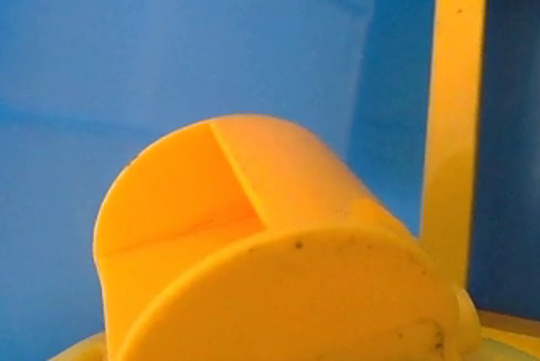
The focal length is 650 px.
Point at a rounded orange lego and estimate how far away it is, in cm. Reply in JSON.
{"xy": [269, 302], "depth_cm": 6.2}
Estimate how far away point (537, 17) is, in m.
0.133
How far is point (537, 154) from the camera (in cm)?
13.6
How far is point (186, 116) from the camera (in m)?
0.118
